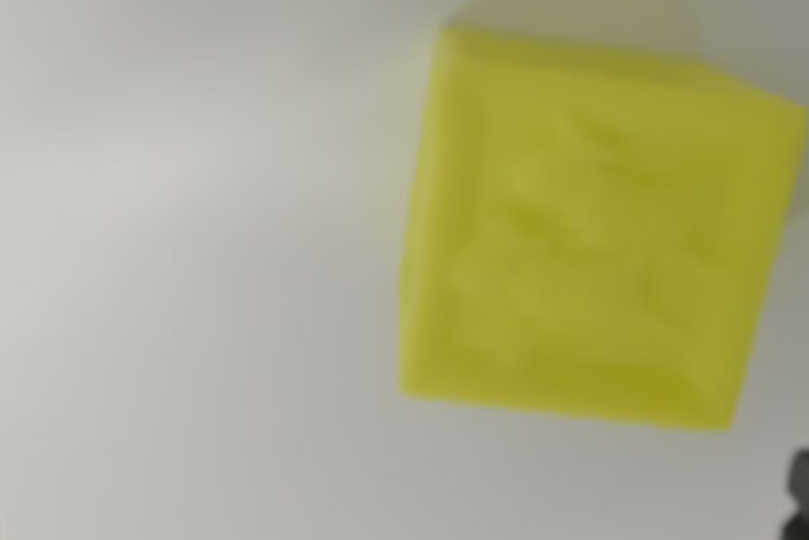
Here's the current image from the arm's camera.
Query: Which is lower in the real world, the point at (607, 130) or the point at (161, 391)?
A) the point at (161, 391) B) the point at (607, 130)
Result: A) the point at (161, 391)
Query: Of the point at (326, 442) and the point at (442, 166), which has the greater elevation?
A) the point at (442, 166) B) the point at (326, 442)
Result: A) the point at (442, 166)
